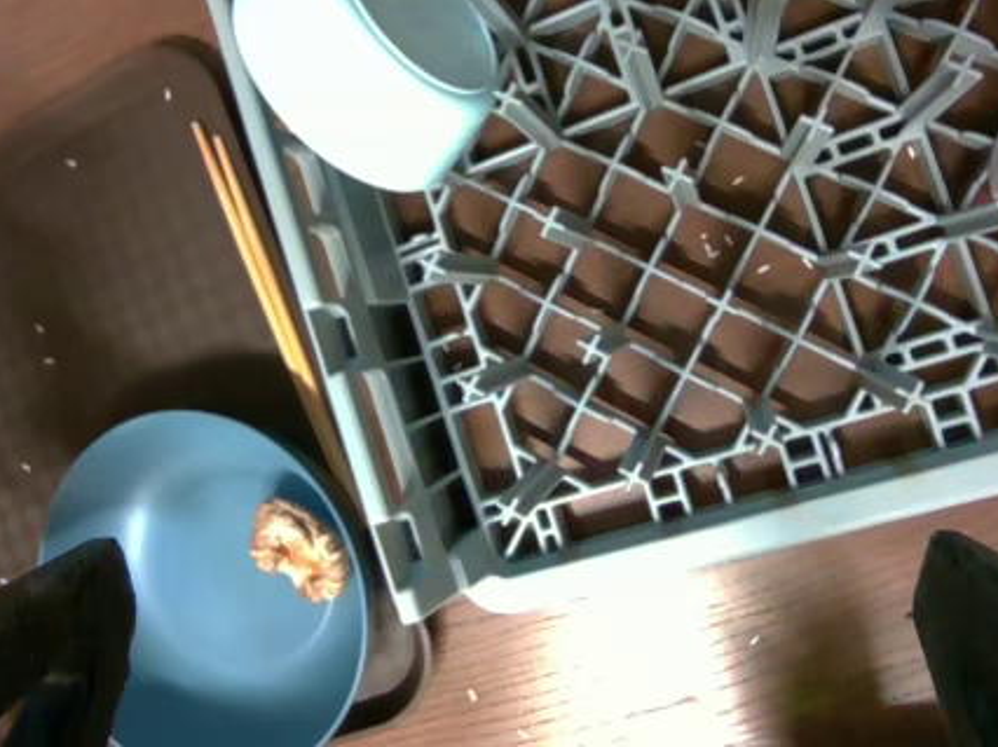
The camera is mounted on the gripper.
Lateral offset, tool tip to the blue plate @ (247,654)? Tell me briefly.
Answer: Approximately 6.6 inches left.
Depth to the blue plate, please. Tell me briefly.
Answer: Maybe 17.5 inches.
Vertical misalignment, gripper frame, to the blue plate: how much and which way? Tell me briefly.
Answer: 11.5 inches down in the tool frame.
